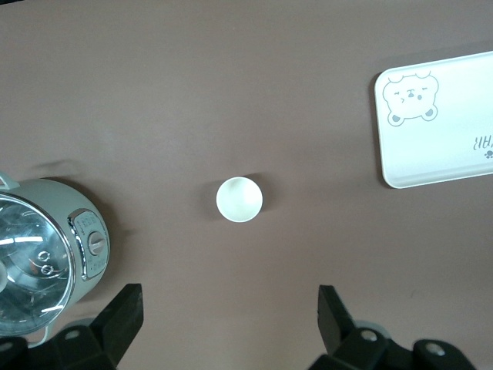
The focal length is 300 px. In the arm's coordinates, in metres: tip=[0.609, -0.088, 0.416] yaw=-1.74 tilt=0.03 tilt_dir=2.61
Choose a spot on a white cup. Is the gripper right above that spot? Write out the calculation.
White cup: pixel (239, 200)
Going straight down, the gripper lands at: (245, 201)
Gap right in the image ≈ -0.011 m
Gap up in the image ≈ 0.002 m
Image right, in the arm's axes = (cos(yaw), sin(yaw)) = (cos(-1.74), sin(-1.74)) = (-0.168, -0.986)
Image up, in the arm's axes = (-sin(yaw), cos(yaw)) = (0.986, -0.168)
Move = gap right × image right + gap up × image up = -0.011 × (-0.168, -0.986) + 0.002 × (0.986, -0.168) = (0.004, 0.011) m
Target = tip + move = (0.609, -0.088) + (0.004, 0.011) = (0.613, -0.077) m
Length of the move = √(0.004² + 0.011²) = 0.012 m
Lined up (within 0.02 m)? 0.012 < 0.02, so yes
